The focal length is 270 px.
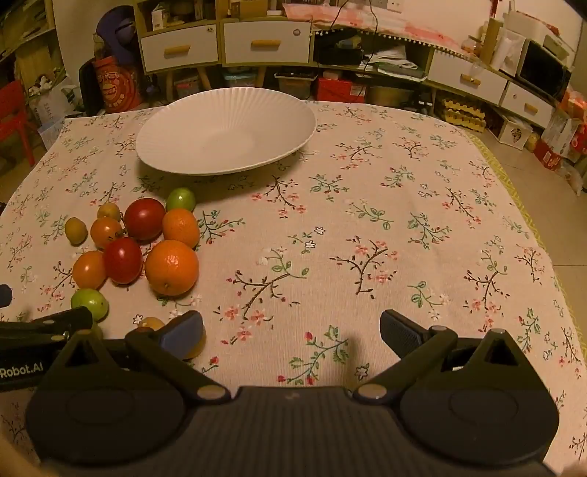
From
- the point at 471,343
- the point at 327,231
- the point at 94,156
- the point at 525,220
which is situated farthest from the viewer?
the point at 94,156

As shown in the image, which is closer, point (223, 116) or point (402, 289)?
point (402, 289)

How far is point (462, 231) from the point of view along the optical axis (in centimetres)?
23.9

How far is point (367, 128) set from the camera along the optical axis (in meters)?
0.350

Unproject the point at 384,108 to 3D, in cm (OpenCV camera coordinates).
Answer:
(15.8, -24.0, 39.9)

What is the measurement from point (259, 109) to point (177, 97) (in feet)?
3.681

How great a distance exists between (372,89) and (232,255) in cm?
121.8

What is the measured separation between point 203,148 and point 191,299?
0.650ft

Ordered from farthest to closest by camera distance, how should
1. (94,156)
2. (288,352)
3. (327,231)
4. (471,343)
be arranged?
(94,156) → (327,231) → (288,352) → (471,343)

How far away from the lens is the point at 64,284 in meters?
0.195

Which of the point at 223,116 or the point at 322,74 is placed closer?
the point at 223,116

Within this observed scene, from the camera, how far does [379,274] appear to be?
0.209 meters

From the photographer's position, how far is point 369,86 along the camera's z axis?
1.066m

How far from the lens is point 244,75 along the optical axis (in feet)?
3.426

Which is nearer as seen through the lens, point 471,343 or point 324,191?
point 471,343

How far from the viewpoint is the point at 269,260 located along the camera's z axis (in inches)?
8.50

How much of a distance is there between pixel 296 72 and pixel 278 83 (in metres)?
0.122

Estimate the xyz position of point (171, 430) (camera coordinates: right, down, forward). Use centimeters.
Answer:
(-2.2, 3.3, 3.8)

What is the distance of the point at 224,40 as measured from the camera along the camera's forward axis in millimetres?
875

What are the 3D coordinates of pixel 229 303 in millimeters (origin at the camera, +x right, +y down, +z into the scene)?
(-46, 40, 196)

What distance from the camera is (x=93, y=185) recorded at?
0.889ft

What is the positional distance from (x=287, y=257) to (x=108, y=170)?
0.889 ft

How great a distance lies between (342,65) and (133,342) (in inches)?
48.79
